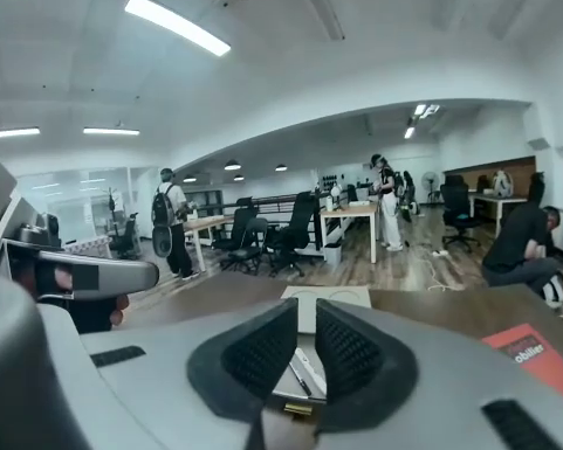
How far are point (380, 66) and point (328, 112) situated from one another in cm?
97.3

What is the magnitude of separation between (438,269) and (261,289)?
212.1cm

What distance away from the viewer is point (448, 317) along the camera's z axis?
0.29 meters

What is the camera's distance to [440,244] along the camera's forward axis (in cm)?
213.0

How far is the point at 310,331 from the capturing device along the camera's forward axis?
330mm

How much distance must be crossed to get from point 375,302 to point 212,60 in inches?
155.71

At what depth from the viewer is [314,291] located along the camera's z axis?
472 mm

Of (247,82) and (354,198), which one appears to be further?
(354,198)

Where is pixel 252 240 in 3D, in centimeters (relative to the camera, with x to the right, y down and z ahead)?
(-44.9, 23.4, 271.9)

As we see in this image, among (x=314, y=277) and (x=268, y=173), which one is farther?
(x=268, y=173)

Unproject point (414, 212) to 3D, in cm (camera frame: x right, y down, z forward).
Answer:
(398.9, -34.9, 439.7)

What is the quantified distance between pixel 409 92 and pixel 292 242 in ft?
7.97

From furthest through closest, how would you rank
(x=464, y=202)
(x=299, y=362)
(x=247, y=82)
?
(x=247, y=82), (x=464, y=202), (x=299, y=362)

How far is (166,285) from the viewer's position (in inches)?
101.19

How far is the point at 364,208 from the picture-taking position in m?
2.29

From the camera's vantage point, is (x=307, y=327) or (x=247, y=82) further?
(x=247, y=82)

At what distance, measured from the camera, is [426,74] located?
4.170 feet

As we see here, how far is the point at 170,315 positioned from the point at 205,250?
3.88m

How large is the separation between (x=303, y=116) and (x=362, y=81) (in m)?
0.95

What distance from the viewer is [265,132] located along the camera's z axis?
2.69 meters

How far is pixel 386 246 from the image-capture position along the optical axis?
8.423 feet

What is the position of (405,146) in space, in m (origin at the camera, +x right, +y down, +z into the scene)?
(3.576, -2.293, 4.089)

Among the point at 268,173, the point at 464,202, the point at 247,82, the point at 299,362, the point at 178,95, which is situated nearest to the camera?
the point at 299,362
